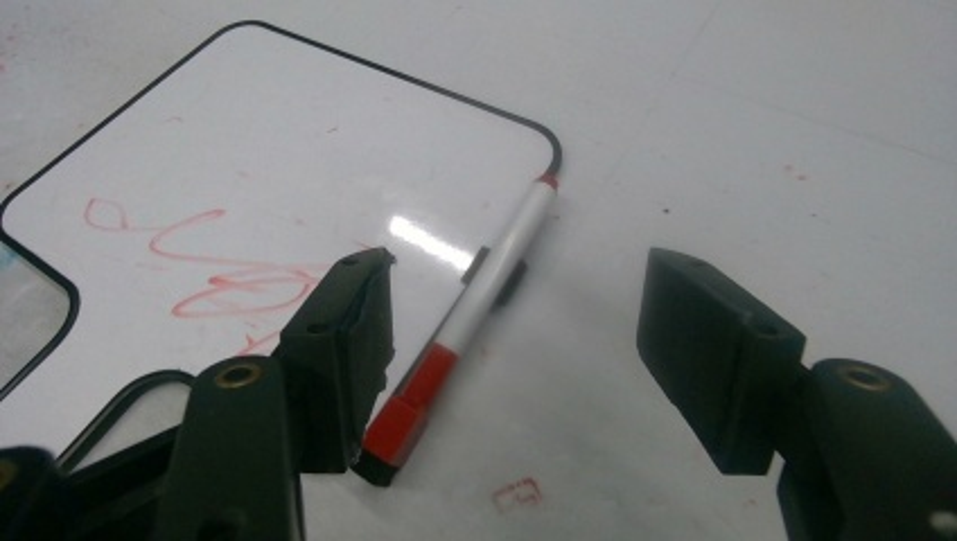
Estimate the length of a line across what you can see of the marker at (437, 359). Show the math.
Actual span ≈ 12.1 cm
Edges: (366, 479), (549, 174)
Span in the image = √((549 − 366)² + (479 − 174)²) = 356 px
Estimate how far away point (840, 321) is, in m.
0.165
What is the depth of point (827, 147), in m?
0.200
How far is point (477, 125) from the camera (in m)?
0.217
